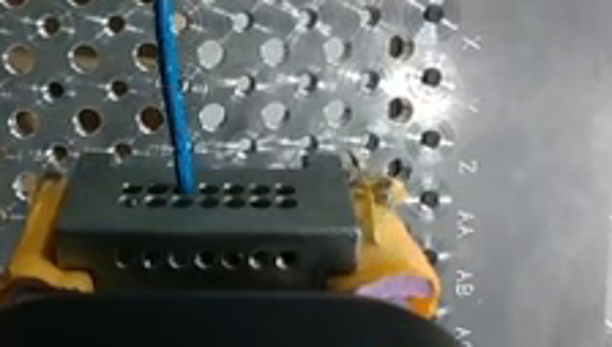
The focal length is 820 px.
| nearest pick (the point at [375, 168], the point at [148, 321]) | point at [148, 321] |
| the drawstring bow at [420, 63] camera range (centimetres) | Can't see any drawstring bow. |
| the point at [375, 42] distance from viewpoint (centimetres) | 28.0 |
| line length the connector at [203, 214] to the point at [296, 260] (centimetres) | 1.5 |
